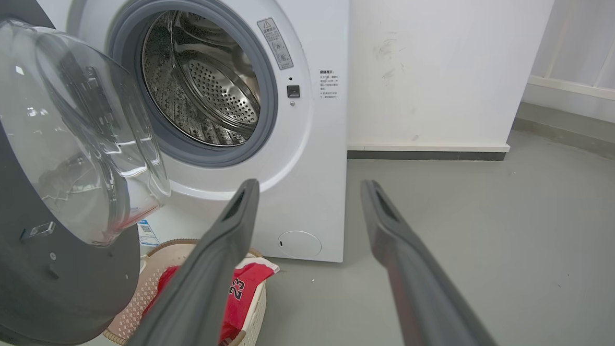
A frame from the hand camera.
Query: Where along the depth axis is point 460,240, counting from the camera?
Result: Close to 30.0 inches.
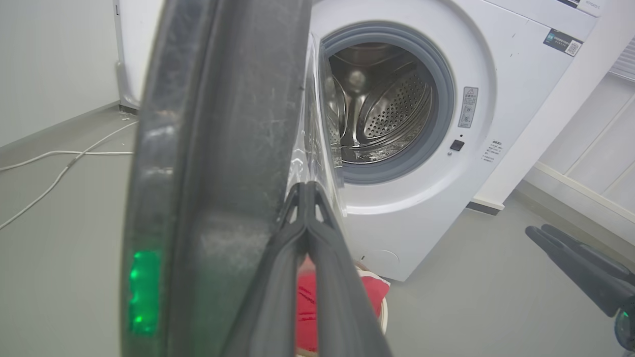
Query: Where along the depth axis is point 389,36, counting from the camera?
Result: Close to 17.0 inches.
